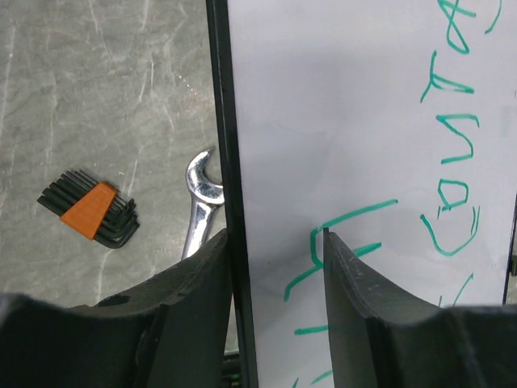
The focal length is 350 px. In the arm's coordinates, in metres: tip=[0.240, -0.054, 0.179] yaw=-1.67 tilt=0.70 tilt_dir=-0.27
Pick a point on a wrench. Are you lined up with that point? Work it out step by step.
Wrench: at (199, 203)
Spot straight below the gripper: (281, 237)
Gap right in the picture ≈ -0.057 m
Gap up in the picture ≈ -0.022 m (measured parallel to the ground, though from here the point appears above the landing spot)
Picture right, in the arm's axes = (cos(yaw), sin(yaw)) = (cos(-1.67), sin(-1.67)) = (-0.099, -0.995)
Picture up, in the arm's axes = (-sin(yaw), cos(yaw)) = (0.995, -0.099)
Move = gap right × picture right + gap up × picture up = -0.057 × (-0.099, -0.995) + (-0.022) × (0.995, -0.099) = (-0.016, 0.059) m
Target = tip + move = (0.240, -0.054) + (-0.016, 0.059) = (0.224, 0.005) m
Length of the move = √((-0.016)² + 0.059²) = 0.061 m
Lined up (within 0.02 m)? 0.061 ≥ 0.02, so no
